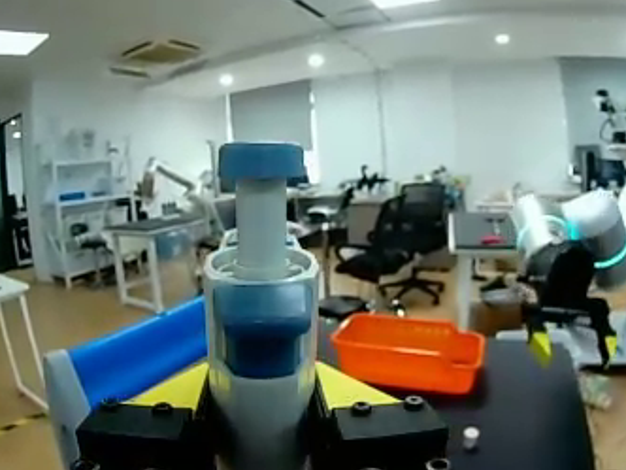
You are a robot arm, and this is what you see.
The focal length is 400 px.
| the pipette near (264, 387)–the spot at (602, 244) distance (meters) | 0.7 |
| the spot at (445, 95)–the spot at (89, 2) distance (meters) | 4.4 |
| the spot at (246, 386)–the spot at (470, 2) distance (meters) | 4.0 |
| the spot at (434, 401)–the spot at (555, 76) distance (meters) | 5.4 |
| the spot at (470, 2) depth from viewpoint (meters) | 3.1 |
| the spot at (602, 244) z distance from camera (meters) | 0.5 |
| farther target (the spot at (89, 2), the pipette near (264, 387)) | spot at (89, 2) |
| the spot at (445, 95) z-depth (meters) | 5.0 |
